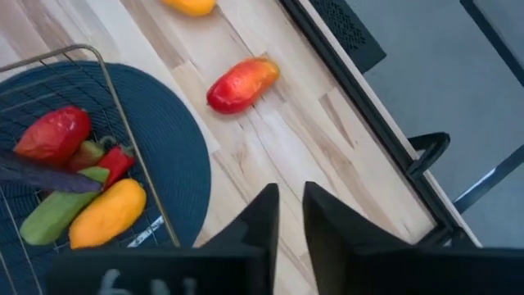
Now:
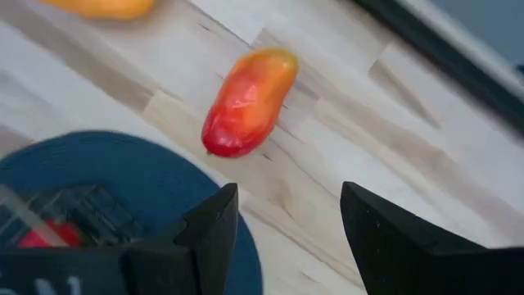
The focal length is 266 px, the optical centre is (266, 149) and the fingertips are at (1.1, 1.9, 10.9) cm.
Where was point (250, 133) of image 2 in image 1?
[238, 98]
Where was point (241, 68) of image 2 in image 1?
[245, 63]
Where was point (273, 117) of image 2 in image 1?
[254, 100]
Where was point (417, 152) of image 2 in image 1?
[335, 156]
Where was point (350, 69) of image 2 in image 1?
[309, 92]
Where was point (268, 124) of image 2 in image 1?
[251, 101]
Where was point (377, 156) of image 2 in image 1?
[311, 150]
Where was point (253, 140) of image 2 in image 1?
[238, 105]
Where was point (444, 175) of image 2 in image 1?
[348, 177]
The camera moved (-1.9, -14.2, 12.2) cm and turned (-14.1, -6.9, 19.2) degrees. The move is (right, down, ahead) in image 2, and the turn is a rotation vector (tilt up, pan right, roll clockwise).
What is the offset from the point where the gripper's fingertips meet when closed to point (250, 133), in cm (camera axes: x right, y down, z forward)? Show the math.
Match in image 1: (238, 98)
Lens distortion: small
Without the rotation = (238, 98) rotated by (14.1, 6.9, -19.2) degrees = (241, 35)
Parallax in y = 35 - 133 = -98 px
Pixels from centre = 35 - 149 = -114 px
Depth = (focal length * move down - pixels from centre * move ahead) / parallax = (266 * (-14.2) - (-114) * 12.2) / (-98) = (-3777.2 - (-1390.8)) / (-98) = -2386.4 / (-98) = 24.4 cm
Right of the camera = (x - centre x) * depth / focal length = (250 - 266) * 24.4 / 266 = -1.5 cm
Down from the camera = (y - centre y) * depth / focal length = (133 - 149) * 24.4 / 266 = -1.5 cm
Offset = (right, down, depth) - fingertips = (-1.5, -1.5, 24.4) - (1.1, 1.9, 10.9) = (-2.6, -3.4, 13.5) cm
Would the fingertips close on that exact spot? no
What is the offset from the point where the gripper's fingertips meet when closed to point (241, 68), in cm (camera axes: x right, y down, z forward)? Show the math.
Match in image 1: (245, 63)
Lens distortion: small
Without the rotation = (245, 63) rotated by (14.1, 6.9, -19.2) degrees = (234, -7)
Parallax in y = -7 - 68 = -75 px
Pixels from centre = -7 - 149 = -156 px
Depth = (focal length * move down - pixels from centre * move ahead) / parallax = (266 * (-14.2) - (-156) * 12.2) / (-75) = (-3777.2 - (-1903.2)) / (-75) = -1874 / (-75) = 25.0 cm
Right of the camera = (x - centre x) * depth / focal length = (241 - 266) * 25.0 / 266 = -2.3 cm
Down from the camera = (y - centre y) * depth / focal length = (68 - 149) * 25.0 / 266 = -7.6 cm
Offset = (right, down, depth) - fingertips = (-2.3, -7.6, 25.0) - (1.1, 1.9, 10.9) = (-3.4, -9.5, 14.1) cm
Would the fingertips close on that exact spot? no
